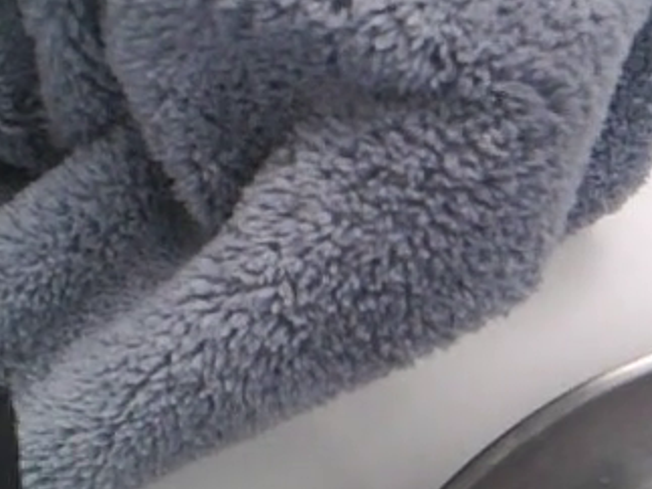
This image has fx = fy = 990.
Prompt: When you look at this photo, can you tell me which of the two, the surface at (128, 178) or the surface at (584, 443), is positioned farther away from the camera that took it? Tell me briefly.
Response: The surface at (584, 443) lies farther out.

Prompt: Taking depth into account, what's the distance between the surface at (566, 441) and the surface at (17, 75) (meters)? Tell me briefly.
Response: roughly 0.132 meters

Prompt: the depth at the surface at (17, 75) (meters)? Tell me briefly.
Response: About 0.184 meters from the camera.

Prompt: how far between the surface at (112, 393) and the surface at (95, 287)
In meters, please. Tell me briefly.
Response: The distance is about 0.024 meters.

Prompt: The surface at (112, 393) is how far from the camera (meters)? Tell me briefly.
Response: About 0.167 meters.

Prompt: Camera-to-surface at (95, 287) range (meters)? Tell me briefly.
Response: That's 0.183 meters.

Prompt: How far are the surface at (128, 178) and the surface at (584, 443) from each other (meters)? Tell me briefly.
Response: Around 0.111 meters, point to point.

Prompt: Give the depth of the surface at (614, 142) relative to the camera. In meters, please. Tell me briefly.
Response: It's 0.195 meters away.

